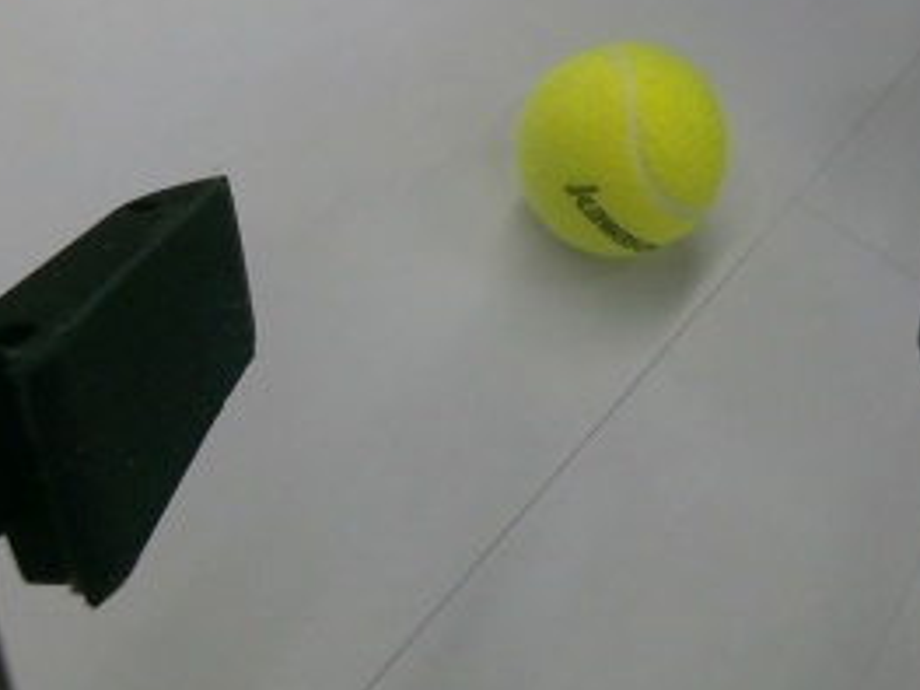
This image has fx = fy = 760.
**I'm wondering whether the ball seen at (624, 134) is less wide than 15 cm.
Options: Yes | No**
Yes

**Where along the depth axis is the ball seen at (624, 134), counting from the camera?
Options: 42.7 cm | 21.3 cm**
21.3 cm

